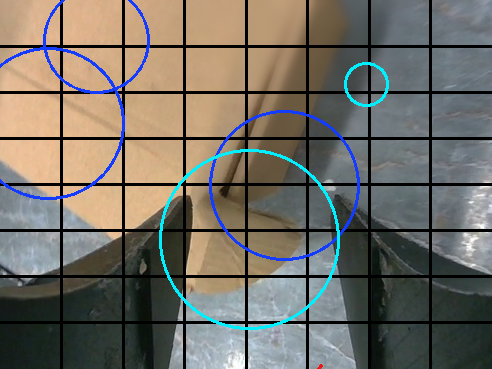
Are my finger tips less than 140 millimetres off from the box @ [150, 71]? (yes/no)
yes
